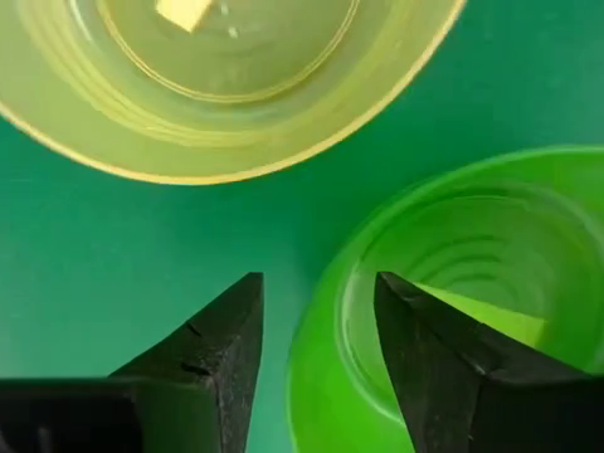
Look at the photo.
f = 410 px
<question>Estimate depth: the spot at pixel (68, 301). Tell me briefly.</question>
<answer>15.3 cm from the camera.</answer>
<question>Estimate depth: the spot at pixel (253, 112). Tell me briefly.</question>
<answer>12.4 cm from the camera.</answer>
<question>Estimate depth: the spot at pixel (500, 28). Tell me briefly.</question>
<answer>12.2 cm from the camera.</answer>
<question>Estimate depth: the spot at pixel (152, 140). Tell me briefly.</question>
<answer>10.6 cm from the camera.</answer>
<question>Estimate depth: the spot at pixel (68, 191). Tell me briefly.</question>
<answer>14.0 cm from the camera.</answer>
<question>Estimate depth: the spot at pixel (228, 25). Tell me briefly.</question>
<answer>12.2 cm from the camera.</answer>
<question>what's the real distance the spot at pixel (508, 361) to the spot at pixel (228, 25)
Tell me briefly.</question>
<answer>About 11.3 cm apart.</answer>
